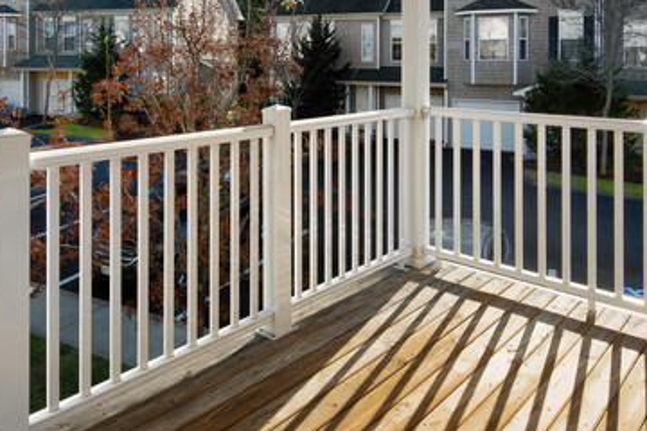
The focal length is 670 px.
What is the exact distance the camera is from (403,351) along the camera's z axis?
269 cm

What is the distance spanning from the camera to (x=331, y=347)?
8.93 ft

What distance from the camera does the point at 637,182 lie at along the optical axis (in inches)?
647

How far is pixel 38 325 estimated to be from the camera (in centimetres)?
571

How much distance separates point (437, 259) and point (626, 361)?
133 cm

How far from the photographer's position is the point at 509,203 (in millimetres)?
15126

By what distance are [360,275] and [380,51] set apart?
15.9m

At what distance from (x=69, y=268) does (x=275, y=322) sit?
575 cm

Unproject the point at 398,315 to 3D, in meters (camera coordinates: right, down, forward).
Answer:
(0.33, 0.45, 3.07)

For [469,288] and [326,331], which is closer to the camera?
[326,331]

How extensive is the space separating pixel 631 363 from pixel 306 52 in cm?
1574

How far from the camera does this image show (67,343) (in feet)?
16.9

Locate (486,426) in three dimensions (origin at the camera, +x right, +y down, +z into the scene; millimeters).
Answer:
(504, 655, 2138)

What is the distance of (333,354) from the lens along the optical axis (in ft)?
8.71

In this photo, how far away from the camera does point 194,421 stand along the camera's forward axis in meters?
2.15

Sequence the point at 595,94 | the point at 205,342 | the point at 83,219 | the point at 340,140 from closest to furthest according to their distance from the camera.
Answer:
the point at 83,219 < the point at 205,342 < the point at 340,140 < the point at 595,94

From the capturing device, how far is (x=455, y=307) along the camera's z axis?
315cm

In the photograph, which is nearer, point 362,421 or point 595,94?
point 362,421

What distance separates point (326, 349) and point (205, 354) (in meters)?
0.48

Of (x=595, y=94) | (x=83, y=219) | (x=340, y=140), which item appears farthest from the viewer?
(x=595, y=94)

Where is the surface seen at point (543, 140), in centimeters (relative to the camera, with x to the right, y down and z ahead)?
(105, -36, 325)

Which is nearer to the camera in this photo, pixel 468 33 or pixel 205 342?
pixel 205 342

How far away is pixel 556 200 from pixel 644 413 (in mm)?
12612
